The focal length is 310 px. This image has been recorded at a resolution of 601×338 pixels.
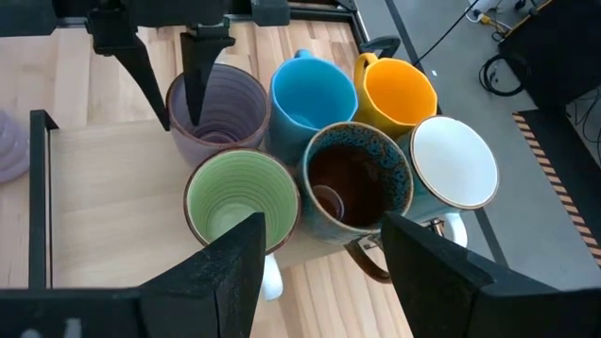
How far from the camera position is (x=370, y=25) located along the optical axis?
2.07 metres

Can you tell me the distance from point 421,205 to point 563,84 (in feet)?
7.89

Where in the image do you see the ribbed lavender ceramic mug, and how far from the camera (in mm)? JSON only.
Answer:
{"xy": [217, 111], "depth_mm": 318}

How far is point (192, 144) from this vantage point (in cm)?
25.4

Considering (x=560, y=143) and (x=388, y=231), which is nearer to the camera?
(x=388, y=231)

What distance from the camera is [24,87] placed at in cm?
46.5

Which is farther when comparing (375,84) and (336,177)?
(375,84)

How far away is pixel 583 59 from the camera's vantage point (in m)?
1.87

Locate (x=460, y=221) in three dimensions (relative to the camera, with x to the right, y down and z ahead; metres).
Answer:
(0.148, 0.048, 0.282)

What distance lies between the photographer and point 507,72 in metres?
2.19

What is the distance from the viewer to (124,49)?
19.5cm

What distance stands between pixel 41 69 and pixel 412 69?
562mm

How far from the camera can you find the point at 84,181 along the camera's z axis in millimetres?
304

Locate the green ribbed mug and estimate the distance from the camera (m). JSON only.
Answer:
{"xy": [242, 203], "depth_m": 0.259}

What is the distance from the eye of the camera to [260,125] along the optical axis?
0.29 metres

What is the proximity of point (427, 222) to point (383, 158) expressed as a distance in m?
0.08

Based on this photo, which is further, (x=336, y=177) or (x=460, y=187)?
(x=336, y=177)

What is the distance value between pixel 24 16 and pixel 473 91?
7.661ft

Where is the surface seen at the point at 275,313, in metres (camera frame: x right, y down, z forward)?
(-0.036, 0.206, 0.433)
